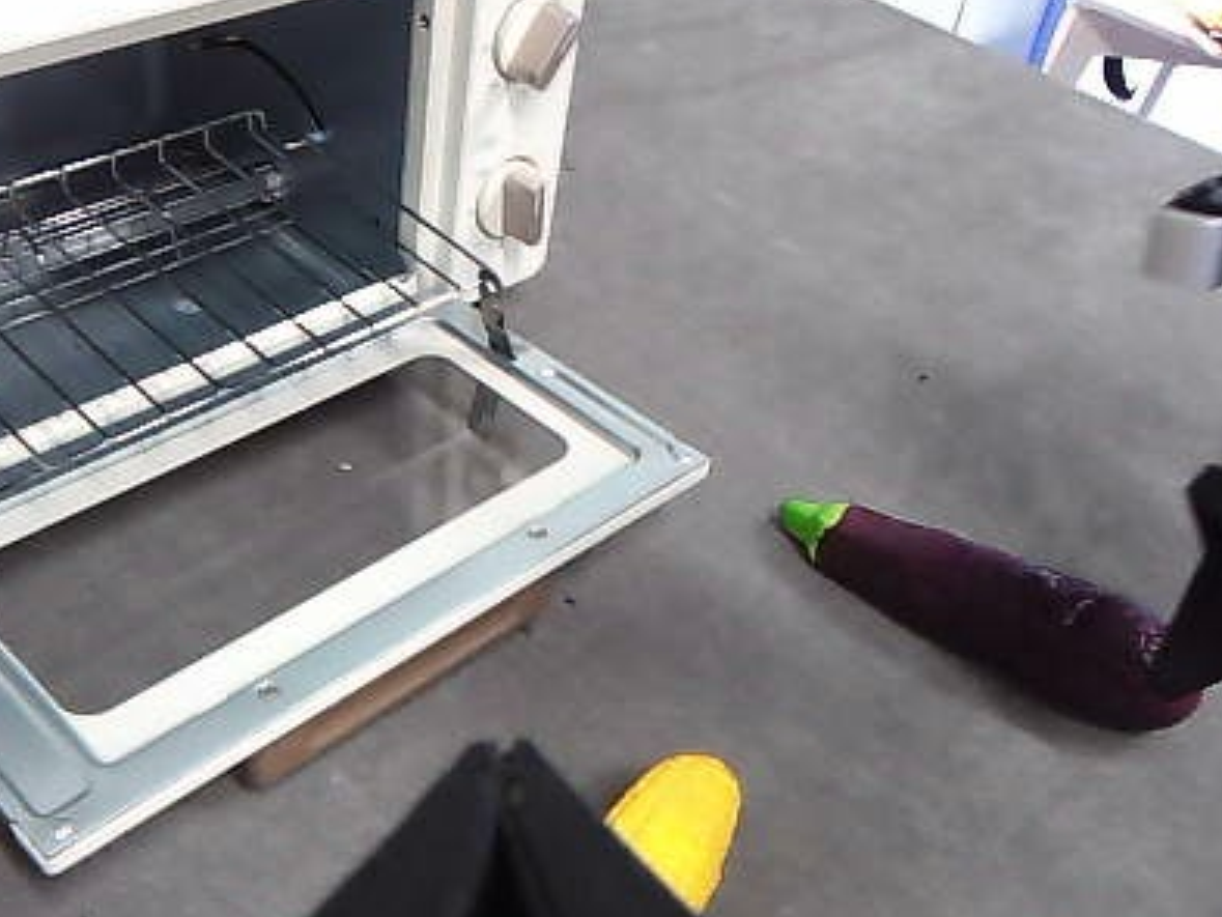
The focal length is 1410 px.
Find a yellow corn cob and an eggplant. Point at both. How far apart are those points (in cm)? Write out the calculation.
Yellow corn cob: at (673, 815), depth ≈ 43.3 cm
Eggplant: at (1080, 645), depth ≈ 51.6 cm
Offset across the image ≈ 16.4 cm
Depth offset = 51.6 - 43.3 = 8.3 cm
Distance = √(offset across the image² + depth offset²) = √(16.4² + 8.3²) = 18.4 cm
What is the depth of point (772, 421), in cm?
65.3
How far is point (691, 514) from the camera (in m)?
0.60
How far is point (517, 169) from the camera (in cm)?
60.9
